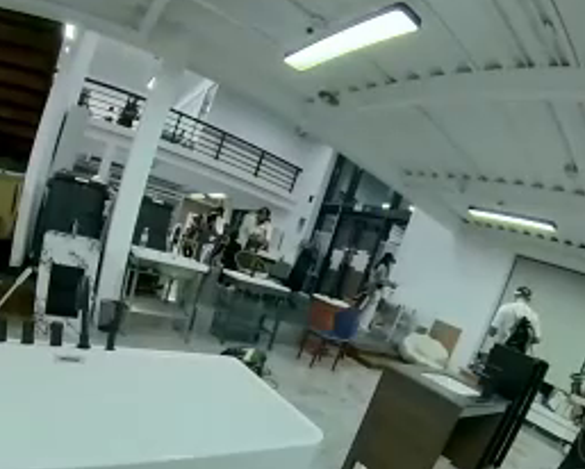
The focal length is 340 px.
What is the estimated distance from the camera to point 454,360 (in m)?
4.71

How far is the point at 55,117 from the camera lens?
3.19 m

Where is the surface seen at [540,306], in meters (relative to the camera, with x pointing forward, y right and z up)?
(4.413, 3.714, -0.817)

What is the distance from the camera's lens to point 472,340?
465.6cm

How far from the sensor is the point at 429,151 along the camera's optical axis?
13.110ft

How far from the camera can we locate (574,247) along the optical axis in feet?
14.09

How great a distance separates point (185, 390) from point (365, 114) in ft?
11.37

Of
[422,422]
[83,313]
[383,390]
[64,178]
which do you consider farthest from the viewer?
[64,178]

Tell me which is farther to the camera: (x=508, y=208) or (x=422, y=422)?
(x=508, y=208)

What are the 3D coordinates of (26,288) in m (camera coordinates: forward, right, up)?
(2.701, -2.359, -0.293)

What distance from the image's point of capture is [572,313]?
4090 millimetres

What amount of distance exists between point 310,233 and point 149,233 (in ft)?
10.29

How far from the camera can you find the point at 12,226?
2696 mm

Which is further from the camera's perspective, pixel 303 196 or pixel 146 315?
pixel 303 196

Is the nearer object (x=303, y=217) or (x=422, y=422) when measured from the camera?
(x=422, y=422)

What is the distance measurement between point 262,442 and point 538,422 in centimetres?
514.2

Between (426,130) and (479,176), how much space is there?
1017 millimetres

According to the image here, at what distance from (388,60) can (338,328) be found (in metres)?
2.73

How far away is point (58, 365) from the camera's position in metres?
0.95

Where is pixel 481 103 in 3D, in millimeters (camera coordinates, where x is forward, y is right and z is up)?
(2704, 1472, 1152)

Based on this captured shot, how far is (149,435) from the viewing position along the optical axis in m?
0.70

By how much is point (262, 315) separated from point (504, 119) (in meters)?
3.19

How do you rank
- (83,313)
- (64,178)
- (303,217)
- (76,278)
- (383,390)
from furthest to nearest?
1. (303,217)
2. (64,178)
3. (76,278)
4. (383,390)
5. (83,313)
